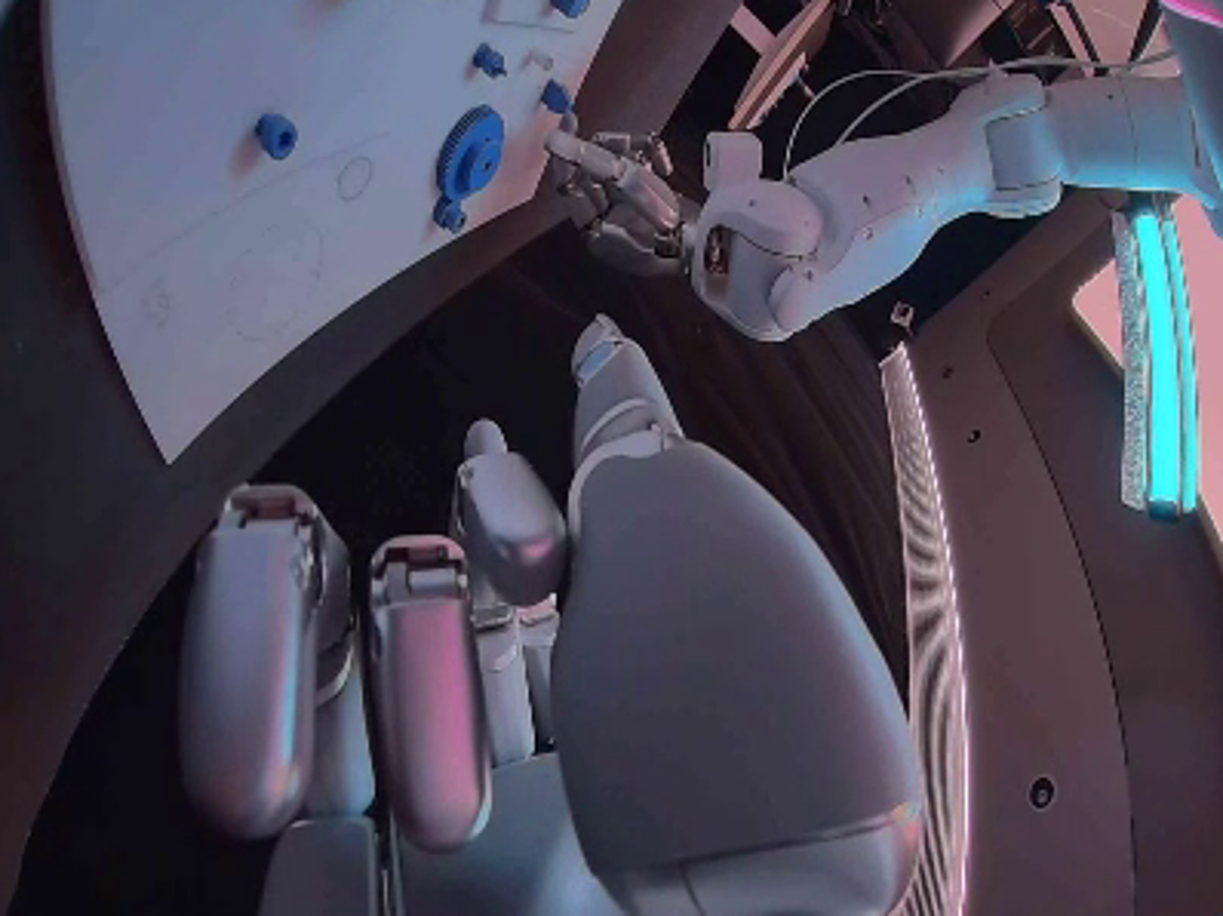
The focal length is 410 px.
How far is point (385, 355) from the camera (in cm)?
37.0
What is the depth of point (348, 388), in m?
0.34
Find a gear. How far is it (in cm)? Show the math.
Pixel: (468, 155)
Edges: (433, 219), (496, 113)
Apparent size = √((496 − 433)² + (219 − 113)²) = 123 px
True size ≈ 7.8 cm
Depth = focal length × true size / apparent size = 410 × 7.8 / 123 = 26.0 cm
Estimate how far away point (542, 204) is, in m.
0.48
